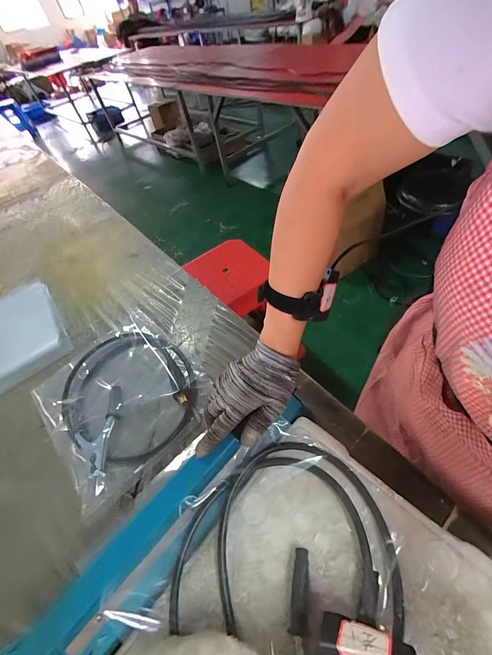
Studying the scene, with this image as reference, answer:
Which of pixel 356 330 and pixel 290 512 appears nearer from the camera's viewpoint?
pixel 290 512

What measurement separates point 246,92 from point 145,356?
6.056ft

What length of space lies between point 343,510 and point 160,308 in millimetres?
510

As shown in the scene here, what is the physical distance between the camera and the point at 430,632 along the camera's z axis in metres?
0.268

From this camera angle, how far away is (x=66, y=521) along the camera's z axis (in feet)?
1.459

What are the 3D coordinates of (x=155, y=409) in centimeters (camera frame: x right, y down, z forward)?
(-14.7, 13.3, 50.5)

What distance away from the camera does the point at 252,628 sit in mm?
297

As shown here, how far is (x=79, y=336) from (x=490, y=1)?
0.736 m

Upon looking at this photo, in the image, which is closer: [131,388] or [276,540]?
[276,540]

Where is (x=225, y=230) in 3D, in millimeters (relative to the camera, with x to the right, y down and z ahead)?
(-138, -720, 2084)

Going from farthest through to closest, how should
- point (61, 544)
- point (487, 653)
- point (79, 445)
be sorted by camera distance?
point (79, 445), point (61, 544), point (487, 653)

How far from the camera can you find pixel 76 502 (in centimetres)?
45.7

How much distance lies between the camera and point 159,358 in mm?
574

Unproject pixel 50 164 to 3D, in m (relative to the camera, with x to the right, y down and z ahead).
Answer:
(-0.885, -0.754, 1.343)

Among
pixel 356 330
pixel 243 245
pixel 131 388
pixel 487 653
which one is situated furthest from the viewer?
pixel 356 330

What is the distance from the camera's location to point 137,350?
23.51 inches

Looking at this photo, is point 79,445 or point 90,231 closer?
point 79,445

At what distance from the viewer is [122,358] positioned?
59.3 cm

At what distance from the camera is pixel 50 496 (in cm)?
46.7

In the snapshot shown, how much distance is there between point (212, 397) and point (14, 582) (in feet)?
1.140

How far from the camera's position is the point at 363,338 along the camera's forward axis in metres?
1.431

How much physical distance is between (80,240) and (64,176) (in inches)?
21.45

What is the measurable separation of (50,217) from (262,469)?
43.25 inches
